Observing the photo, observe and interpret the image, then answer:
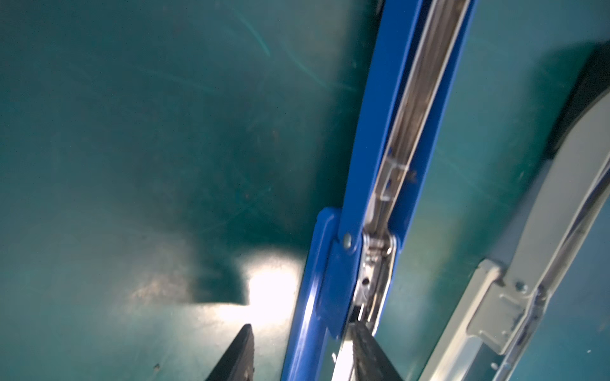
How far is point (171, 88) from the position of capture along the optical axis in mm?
76

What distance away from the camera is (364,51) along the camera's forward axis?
0.090m

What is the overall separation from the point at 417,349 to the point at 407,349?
1.0cm

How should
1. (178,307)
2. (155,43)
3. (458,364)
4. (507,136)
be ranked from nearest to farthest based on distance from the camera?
(155,43) → (178,307) → (507,136) → (458,364)

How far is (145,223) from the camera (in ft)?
0.281

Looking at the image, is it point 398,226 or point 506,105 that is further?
point 506,105

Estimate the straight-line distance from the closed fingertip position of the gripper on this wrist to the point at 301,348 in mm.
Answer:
31

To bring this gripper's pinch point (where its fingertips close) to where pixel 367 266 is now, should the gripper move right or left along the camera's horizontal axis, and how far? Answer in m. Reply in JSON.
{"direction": "right", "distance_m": 0.028}

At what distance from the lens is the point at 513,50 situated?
109 millimetres

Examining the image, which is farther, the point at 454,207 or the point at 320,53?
the point at 454,207

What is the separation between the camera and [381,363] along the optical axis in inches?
2.68

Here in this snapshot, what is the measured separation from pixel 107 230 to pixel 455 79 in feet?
0.545

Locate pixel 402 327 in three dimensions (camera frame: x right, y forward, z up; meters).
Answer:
(0.069, 0.146, -0.080)

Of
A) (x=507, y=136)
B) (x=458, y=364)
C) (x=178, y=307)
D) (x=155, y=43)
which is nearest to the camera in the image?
(x=155, y=43)

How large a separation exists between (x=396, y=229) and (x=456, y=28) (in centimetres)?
6.8

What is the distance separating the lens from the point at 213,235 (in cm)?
9.4

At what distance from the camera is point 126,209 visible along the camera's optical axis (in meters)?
0.083

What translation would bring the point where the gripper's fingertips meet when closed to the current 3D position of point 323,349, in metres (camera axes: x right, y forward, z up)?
(0.013, 0.020, -0.022)

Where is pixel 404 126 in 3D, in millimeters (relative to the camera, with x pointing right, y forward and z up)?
(38, 78, 26)

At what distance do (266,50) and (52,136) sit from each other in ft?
0.253

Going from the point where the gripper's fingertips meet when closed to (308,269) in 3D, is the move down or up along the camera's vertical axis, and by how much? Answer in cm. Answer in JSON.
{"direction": "up", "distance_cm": 2.0}

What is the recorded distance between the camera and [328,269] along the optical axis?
0.325ft

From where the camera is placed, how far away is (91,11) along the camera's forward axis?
0.065 meters

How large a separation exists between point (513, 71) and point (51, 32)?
19.3 centimetres

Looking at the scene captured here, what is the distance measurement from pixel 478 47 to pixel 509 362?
0.565 feet

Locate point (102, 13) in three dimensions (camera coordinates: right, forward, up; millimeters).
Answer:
(-61, 66, 55)

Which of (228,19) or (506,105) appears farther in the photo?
(506,105)
